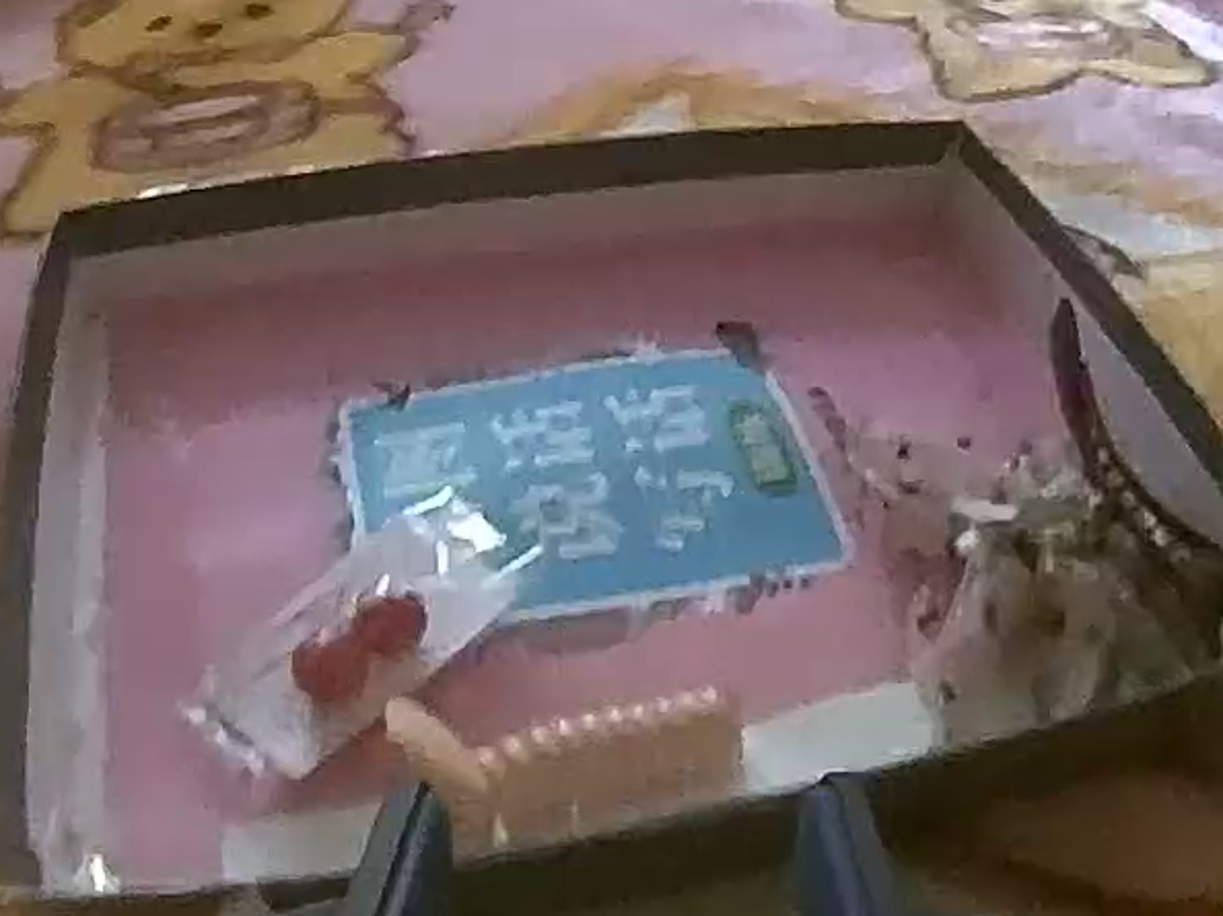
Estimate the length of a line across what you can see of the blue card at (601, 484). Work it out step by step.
Physical span ≈ 12.4 cm
Opposite edges: (350, 524), (809, 452)
Span in pixels = √((809 − 350)² + (524 − 452)²) = 465 px
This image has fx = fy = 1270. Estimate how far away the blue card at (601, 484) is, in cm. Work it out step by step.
Distance = focal length × physical span ÷ span in pixels = 1270 × 12.4 ÷ 465 = 33.9 cm
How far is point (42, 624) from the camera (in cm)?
27.1
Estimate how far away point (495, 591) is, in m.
0.292
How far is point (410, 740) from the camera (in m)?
0.252
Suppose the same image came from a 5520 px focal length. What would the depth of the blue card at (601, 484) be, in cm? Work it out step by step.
Distance = focal length × physical span ÷ span in pixels = 5520 × 12.4 ÷ 465 = 147.2 cm
